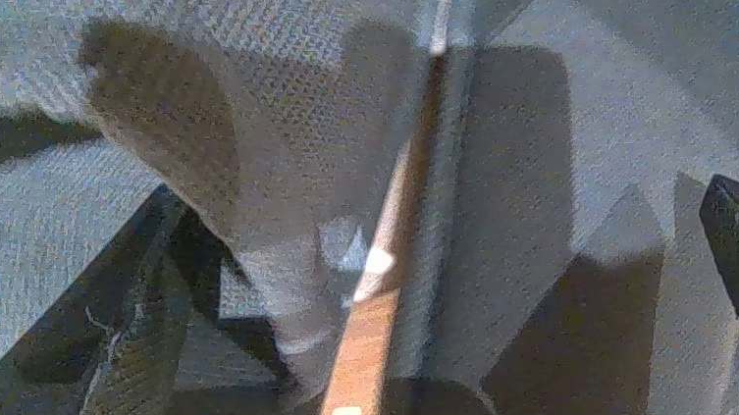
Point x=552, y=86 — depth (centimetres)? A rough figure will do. It's about 14 cm away.
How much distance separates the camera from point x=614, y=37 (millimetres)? Approximately 140 mm.
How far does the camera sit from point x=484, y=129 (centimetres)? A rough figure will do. Looks like 14 cm.
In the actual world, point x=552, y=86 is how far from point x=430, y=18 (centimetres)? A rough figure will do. 3 cm
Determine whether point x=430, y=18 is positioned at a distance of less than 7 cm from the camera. no
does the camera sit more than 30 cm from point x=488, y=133 no
